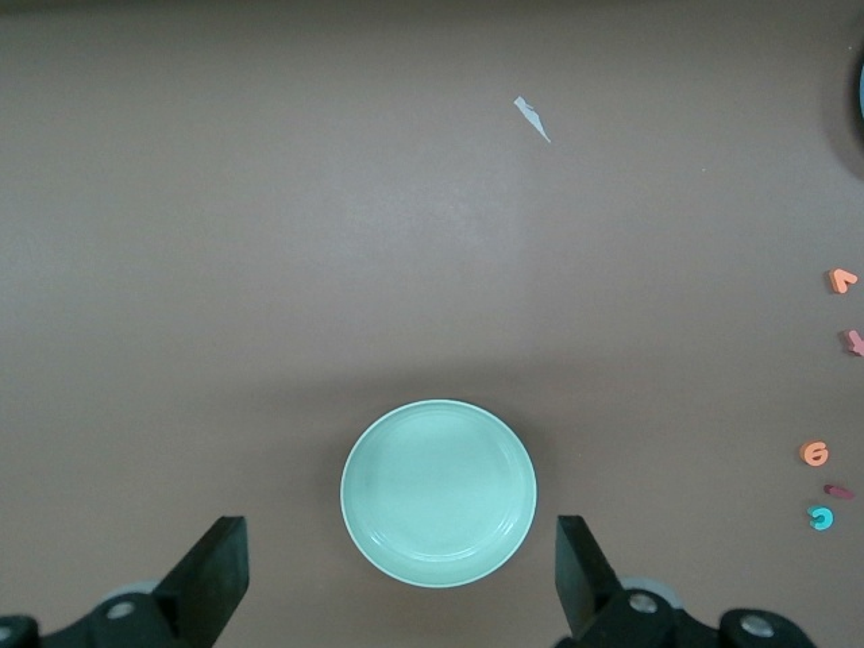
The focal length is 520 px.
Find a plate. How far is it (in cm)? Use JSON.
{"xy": [439, 485], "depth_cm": 54.3}
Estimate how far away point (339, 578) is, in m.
0.557
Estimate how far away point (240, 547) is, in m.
0.145
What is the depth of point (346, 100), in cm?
51.0
